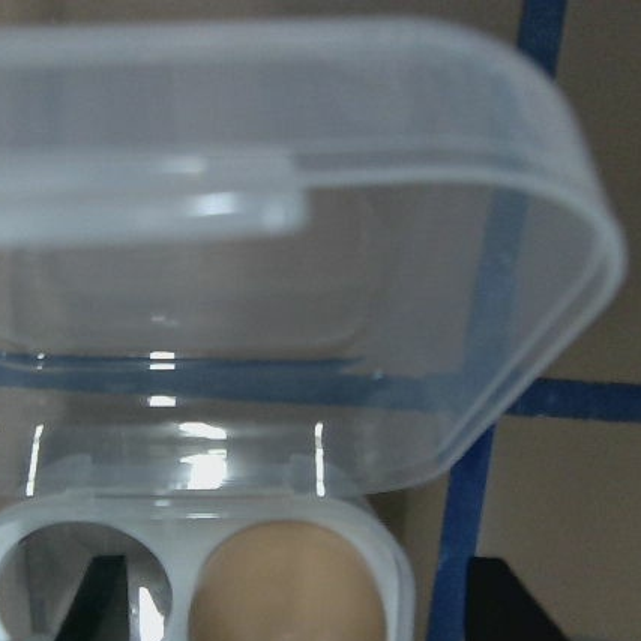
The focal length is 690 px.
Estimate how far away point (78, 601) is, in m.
0.127
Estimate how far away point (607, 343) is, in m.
0.174
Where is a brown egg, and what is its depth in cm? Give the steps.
Location: (290, 622)
Endpoints: (189, 620), (385, 620)
Size in the image = 385 - 189 = 196 px
Physical size ≈ 4.0 cm
Depth = focal length * physical size / size in the image = 690 * 4.0 / 196 = 14.1 cm
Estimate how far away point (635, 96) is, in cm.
16.0
